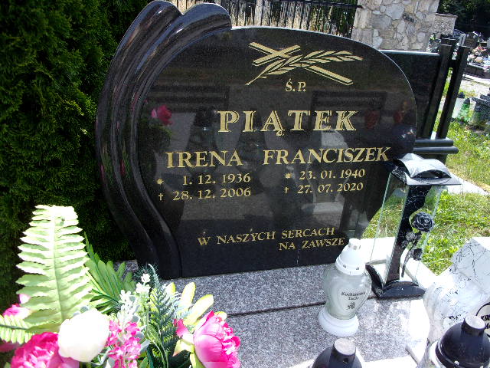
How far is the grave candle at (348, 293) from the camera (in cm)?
117.9
